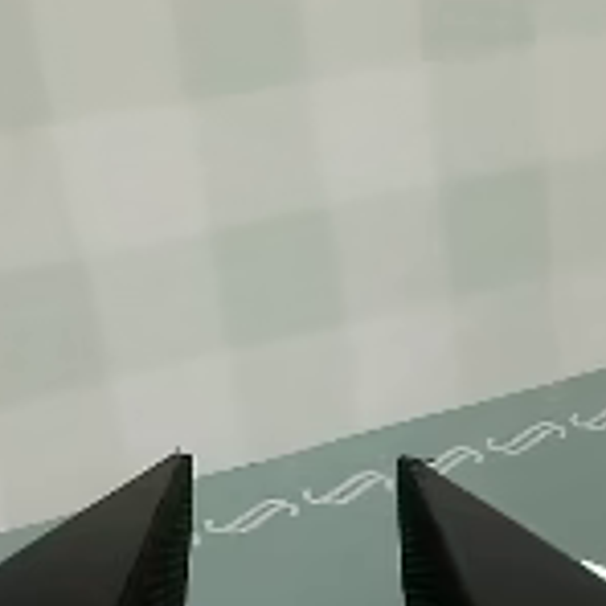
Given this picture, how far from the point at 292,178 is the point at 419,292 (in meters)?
0.06

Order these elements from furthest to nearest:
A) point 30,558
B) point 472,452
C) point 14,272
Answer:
point 472,452, point 14,272, point 30,558

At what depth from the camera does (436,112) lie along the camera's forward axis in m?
0.32

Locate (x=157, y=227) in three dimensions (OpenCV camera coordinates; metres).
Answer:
(-0.044, -0.023, 0.298)

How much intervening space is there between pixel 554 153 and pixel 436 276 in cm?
5.8

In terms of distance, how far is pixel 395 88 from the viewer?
1.024 feet

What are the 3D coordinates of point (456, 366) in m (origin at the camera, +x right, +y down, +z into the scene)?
(0.053, 0.022, 0.337)

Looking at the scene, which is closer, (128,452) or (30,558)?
(30,558)

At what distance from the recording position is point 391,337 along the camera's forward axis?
1.074ft

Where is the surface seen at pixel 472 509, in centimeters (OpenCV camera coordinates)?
(1.7, 2.0, 9.7)

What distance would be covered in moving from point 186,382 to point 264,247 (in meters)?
0.05

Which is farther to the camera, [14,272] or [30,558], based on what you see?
[14,272]

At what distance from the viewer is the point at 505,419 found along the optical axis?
1.139 feet

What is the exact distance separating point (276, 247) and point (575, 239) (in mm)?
108

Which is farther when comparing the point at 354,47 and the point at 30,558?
the point at 354,47

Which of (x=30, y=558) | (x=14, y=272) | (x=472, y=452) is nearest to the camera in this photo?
(x=30, y=558)

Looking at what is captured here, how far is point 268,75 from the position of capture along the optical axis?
29.9 centimetres

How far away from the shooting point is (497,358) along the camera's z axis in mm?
341

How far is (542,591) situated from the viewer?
7.8cm

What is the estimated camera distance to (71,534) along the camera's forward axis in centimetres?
8.8

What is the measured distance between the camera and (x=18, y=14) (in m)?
0.28

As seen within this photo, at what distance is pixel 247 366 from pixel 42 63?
109 millimetres

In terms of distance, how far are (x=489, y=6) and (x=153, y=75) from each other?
0.11 m
